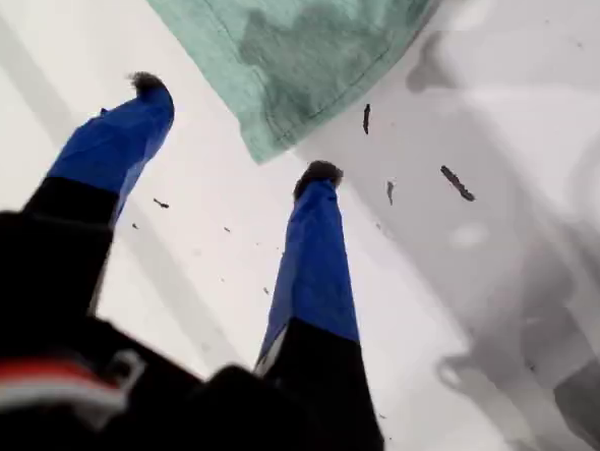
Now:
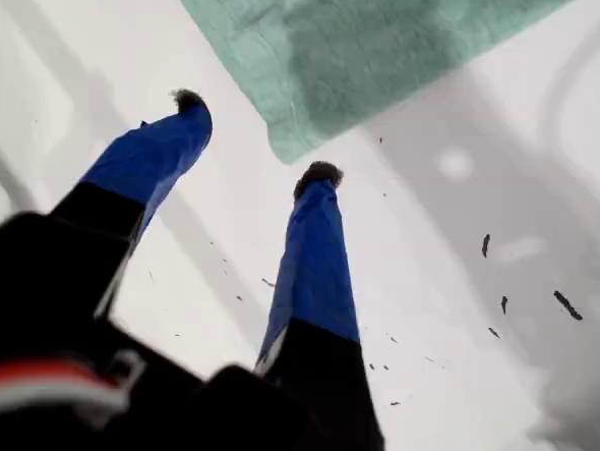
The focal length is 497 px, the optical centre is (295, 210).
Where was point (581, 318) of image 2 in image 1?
[474, 204]
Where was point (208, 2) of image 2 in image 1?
out of view
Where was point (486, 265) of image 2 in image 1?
[370, 149]
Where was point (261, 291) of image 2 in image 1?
[158, 215]
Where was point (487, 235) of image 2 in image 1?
[366, 109]
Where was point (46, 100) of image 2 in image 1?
out of view
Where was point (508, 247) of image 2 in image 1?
[390, 122]
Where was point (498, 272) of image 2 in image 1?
[383, 157]
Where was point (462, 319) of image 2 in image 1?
[353, 223]
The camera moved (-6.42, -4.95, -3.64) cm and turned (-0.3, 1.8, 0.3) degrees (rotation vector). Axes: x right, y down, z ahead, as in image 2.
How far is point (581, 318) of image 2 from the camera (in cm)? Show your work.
Same point in image 1: (474, 204)
Lens distortion: small
Without the rotation = (474, 204) rotated by (0.3, -1.8, -0.3) degrees = (457, 201)
Disparity in x = 457 − 581 = -124 px
Pixels from centre = 457 − 295 = 162 px
Depth = (focal length × move right − pixels from centre × move ahead) ÷ disparity = (497 × (-6.42) − 162 × (-3.64)) ÷ (-124) = (-3190.74 − (-589.68)) ÷ (-124) = -2601.06 ÷ (-124) = 21.0 cm
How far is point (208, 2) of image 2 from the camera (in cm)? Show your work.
Same point in image 1: out of view, so can't triangulate
Depth ≈ 24.3 cm
